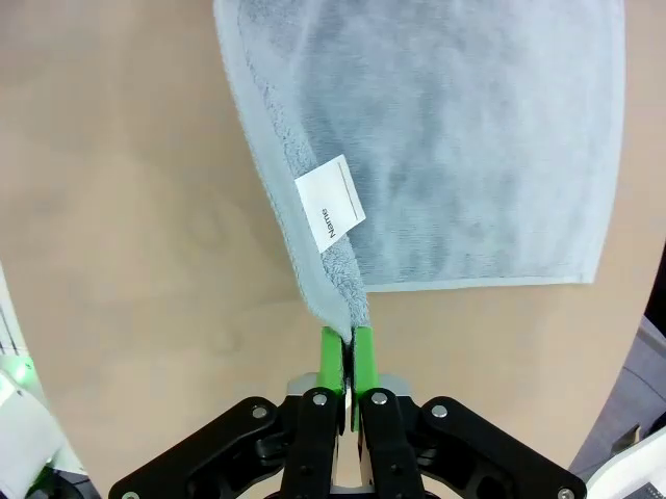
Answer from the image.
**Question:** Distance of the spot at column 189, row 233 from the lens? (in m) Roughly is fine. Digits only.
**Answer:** 0.22

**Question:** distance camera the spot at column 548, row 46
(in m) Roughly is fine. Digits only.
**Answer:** 0.20

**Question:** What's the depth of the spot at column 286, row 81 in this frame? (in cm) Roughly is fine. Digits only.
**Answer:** 19

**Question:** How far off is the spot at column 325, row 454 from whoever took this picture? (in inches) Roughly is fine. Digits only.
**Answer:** 3

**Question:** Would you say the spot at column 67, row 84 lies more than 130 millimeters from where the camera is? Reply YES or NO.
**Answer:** YES

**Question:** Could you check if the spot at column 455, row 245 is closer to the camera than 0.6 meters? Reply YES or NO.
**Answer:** YES

